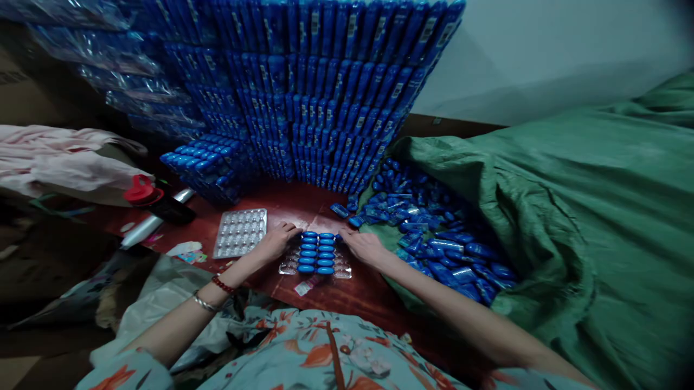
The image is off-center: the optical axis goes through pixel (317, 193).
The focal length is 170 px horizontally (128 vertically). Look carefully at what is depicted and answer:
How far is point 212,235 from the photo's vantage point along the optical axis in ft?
1.573

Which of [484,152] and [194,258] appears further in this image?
[194,258]

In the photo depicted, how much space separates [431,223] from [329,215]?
11.17 inches

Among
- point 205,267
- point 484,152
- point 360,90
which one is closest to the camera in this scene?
point 360,90

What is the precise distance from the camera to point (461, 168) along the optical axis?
15.85 inches

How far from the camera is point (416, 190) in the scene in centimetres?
54.5

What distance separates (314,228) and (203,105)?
502 mm

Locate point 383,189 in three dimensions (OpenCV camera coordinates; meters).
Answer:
(0.217, -0.017, 0.566)

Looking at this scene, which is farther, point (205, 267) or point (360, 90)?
point (205, 267)

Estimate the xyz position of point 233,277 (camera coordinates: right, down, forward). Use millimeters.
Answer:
(-152, 200, 307)

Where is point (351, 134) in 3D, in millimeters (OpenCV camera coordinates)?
(74, -172, 377)

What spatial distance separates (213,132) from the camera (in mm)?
483

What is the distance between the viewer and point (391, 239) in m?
0.477

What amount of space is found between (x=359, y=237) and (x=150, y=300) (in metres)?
0.678

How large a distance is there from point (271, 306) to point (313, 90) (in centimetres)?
65.4

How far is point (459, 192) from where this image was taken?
0.450 metres

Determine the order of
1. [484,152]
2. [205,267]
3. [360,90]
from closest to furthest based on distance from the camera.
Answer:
[360,90]
[484,152]
[205,267]

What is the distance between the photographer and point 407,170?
540mm

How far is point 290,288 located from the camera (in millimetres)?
389

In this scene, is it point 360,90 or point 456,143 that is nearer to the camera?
point 360,90

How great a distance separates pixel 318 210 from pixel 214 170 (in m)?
0.318

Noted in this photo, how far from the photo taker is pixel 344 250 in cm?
44.4

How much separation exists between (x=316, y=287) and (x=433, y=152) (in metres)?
0.538
